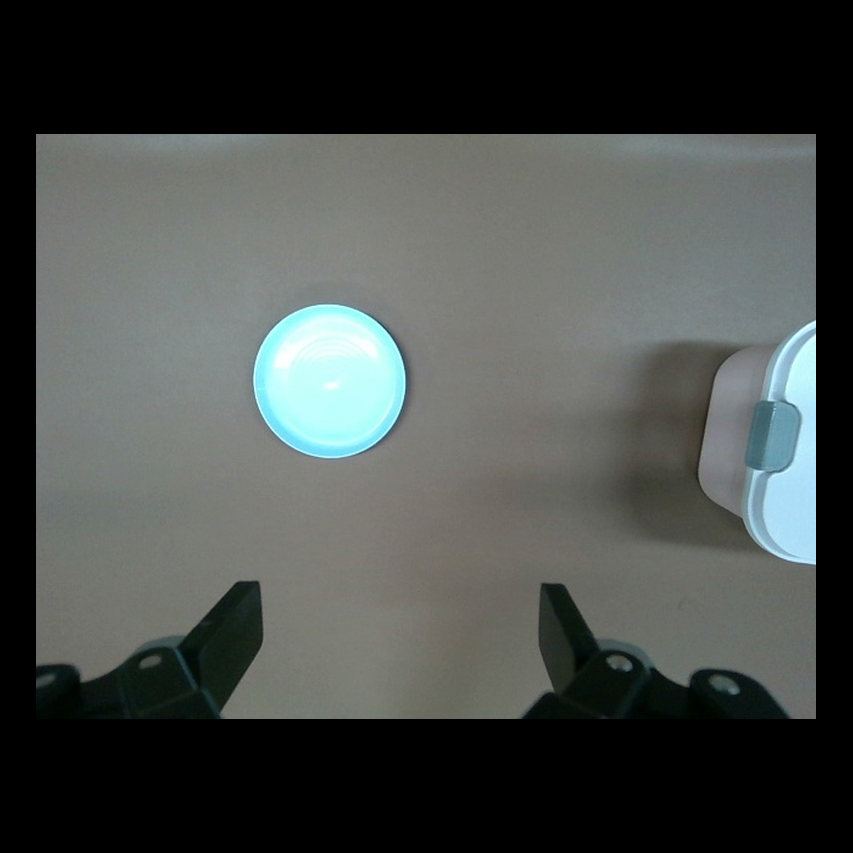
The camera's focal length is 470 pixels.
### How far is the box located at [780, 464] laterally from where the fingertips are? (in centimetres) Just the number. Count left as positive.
-33.6

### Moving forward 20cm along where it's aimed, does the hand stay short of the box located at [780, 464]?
yes

